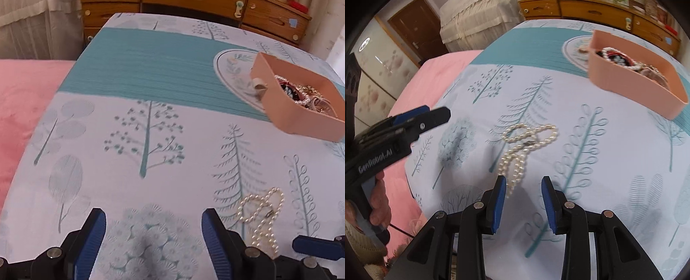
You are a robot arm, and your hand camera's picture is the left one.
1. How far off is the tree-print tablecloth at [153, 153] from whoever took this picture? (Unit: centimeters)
Somewhere near 21.2 cm.
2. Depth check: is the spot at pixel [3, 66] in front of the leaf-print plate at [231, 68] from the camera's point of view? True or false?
false
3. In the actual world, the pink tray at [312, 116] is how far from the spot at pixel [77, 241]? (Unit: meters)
approx 0.286 m
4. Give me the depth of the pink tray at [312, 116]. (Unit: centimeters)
Its depth is about 23.0 cm.
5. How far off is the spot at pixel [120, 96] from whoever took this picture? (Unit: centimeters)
The depth is 25.8 cm.
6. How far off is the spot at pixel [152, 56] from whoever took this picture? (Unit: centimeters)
The depth is 32.8 cm.
